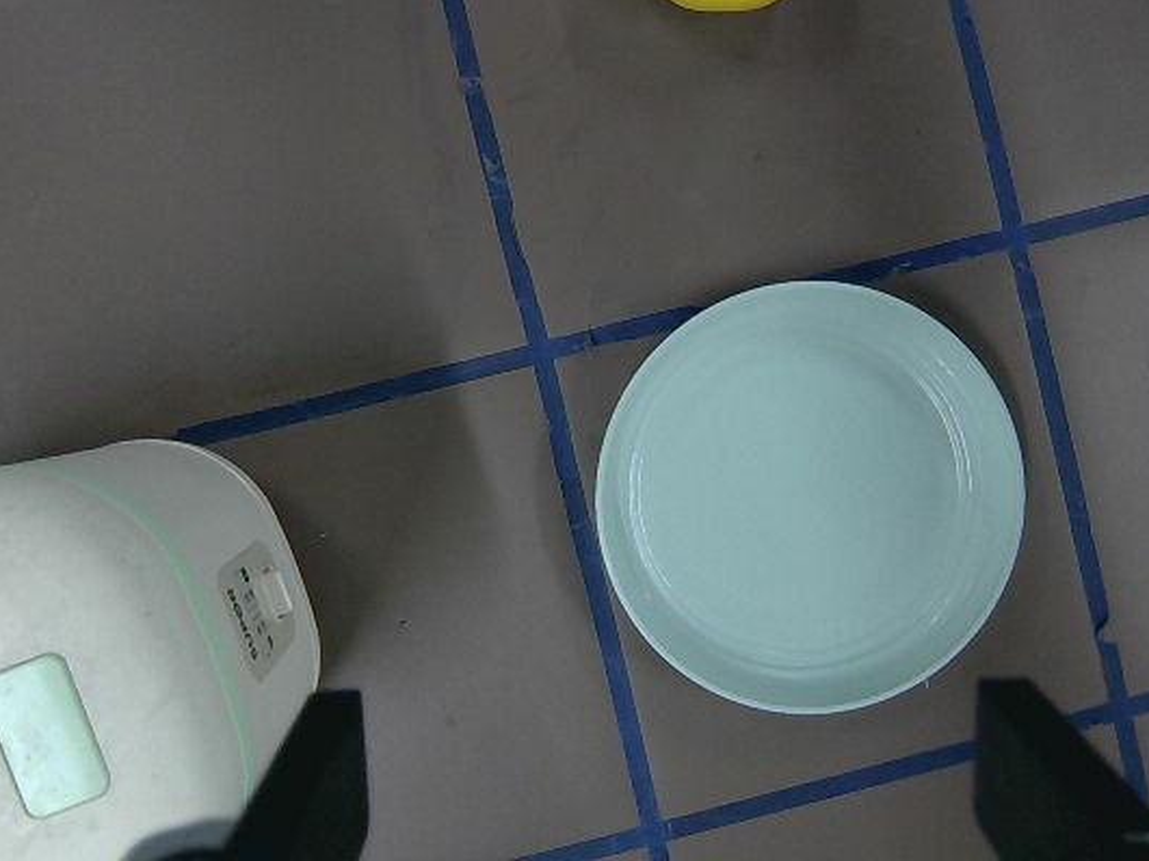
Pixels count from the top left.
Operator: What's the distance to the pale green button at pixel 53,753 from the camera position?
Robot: 29.0 cm
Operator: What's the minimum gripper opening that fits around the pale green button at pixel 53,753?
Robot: 2.5 cm
